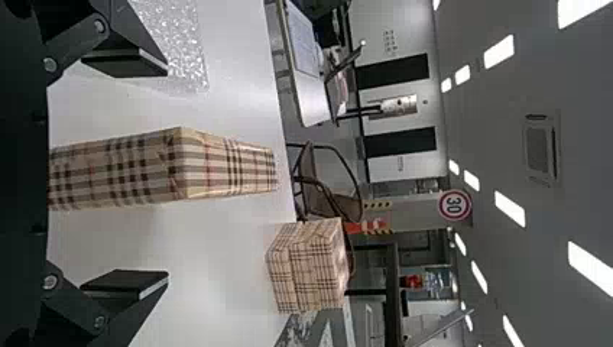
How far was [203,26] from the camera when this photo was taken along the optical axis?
0.362 m

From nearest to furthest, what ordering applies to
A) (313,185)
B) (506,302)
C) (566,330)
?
(313,185), (566,330), (506,302)

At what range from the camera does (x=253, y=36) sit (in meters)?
0.497

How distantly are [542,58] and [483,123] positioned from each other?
2.314 m

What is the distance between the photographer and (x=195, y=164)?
138 millimetres

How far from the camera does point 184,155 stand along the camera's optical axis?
0.434 ft

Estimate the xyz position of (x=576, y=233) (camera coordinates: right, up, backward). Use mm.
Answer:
(2650, -613, -3108)

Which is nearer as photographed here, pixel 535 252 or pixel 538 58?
pixel 538 58

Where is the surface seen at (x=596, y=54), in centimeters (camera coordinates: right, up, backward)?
(235.2, 97.4, -257.2)

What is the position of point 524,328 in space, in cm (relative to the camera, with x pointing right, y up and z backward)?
(322.1, -237.1, -469.8)

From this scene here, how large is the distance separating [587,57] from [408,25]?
5462 millimetres

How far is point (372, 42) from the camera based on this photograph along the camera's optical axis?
777.0 cm

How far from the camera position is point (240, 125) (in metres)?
0.425

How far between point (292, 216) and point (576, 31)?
354.7 cm

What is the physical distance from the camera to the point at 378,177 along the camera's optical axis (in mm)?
8583

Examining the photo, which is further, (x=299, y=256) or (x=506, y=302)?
(x=506, y=302)

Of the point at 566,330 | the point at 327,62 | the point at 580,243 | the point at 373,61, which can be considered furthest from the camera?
the point at 373,61

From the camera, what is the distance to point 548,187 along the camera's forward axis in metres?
3.551

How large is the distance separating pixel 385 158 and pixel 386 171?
0.360 metres

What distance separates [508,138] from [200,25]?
5.176 meters

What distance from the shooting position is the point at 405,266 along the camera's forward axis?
8.374 m

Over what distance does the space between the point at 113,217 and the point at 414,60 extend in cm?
841.3

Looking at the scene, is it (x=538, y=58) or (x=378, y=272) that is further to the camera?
(x=378, y=272)
